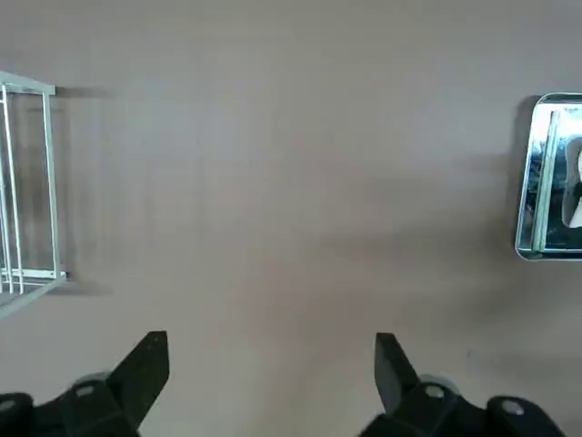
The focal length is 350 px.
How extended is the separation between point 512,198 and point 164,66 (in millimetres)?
594

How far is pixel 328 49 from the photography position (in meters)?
0.534

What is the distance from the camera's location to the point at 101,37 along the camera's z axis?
0.528m

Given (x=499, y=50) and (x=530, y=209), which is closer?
(x=499, y=50)

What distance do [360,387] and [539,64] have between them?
606 mm

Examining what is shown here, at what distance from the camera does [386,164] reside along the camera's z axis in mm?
565

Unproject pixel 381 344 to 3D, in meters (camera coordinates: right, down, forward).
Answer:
(0.033, 0.045, 0.131)

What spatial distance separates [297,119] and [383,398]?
483 mm

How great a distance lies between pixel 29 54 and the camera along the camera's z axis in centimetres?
53.1

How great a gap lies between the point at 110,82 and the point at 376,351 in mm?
576

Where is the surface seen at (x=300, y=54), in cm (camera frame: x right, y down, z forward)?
(1.2, -25.8, 53.5)

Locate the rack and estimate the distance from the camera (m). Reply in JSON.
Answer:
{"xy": [52, 181], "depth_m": 0.563}

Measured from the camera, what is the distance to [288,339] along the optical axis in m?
0.615

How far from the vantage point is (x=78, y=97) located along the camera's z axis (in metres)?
0.543

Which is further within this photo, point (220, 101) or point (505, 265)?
point (505, 265)

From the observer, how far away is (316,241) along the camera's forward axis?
0.586 m

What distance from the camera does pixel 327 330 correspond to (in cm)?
61.3
